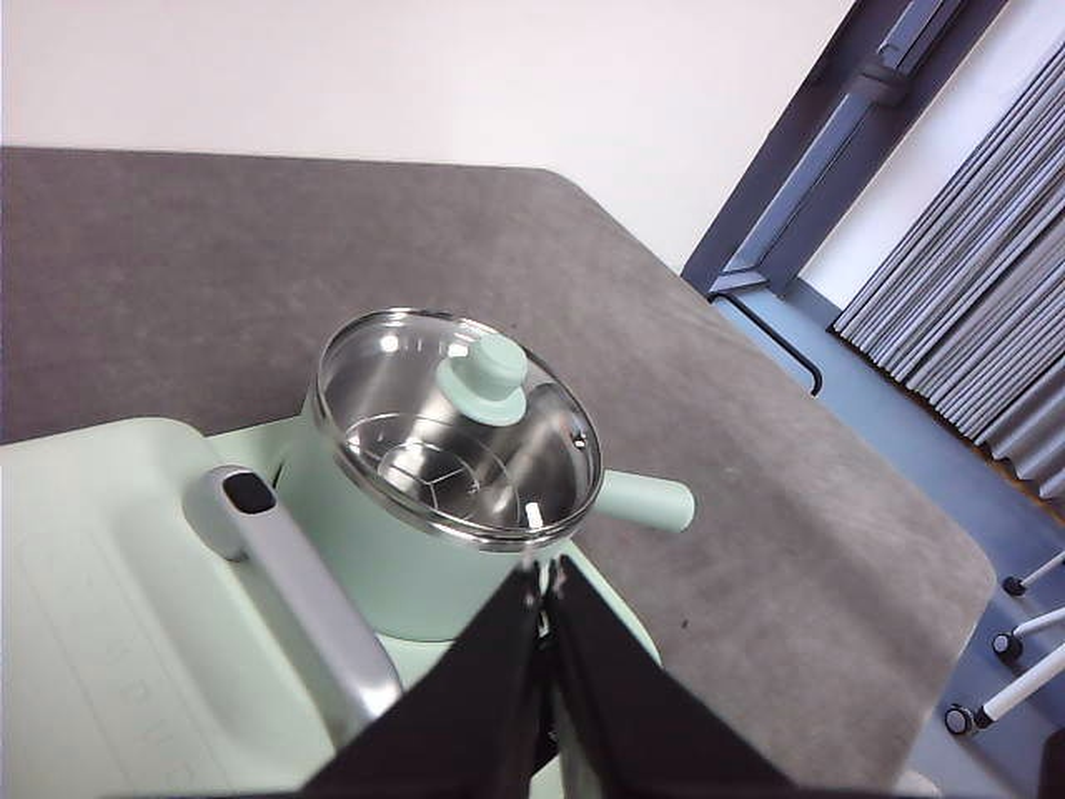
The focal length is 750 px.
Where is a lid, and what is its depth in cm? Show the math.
Location: (456, 428)
Edge pixels: (321, 361), (595, 498)
Size in the image = √((595 - 321)² + (498 - 361)²) = 306 px
Real size ≈ 15.0 cm
Distance = focal length · real size / size in the image = 750 · 15.0 / 306 = 36.8 cm
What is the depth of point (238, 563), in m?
0.33
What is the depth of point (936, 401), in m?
3.14
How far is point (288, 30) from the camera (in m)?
0.69
